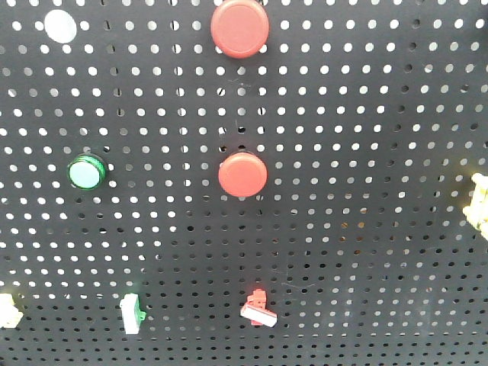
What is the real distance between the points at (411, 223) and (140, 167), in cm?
25.2
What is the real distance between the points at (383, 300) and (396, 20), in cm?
26.9
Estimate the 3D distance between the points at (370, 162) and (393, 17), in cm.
11.4
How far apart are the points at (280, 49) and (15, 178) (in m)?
0.244
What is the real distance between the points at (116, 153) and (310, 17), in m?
0.185
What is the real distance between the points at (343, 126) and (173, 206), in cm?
16.1
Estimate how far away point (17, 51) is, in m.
0.273
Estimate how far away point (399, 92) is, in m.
0.297
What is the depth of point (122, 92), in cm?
28.9
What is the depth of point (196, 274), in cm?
36.8
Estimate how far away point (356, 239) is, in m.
0.358
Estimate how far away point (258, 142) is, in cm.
30.9
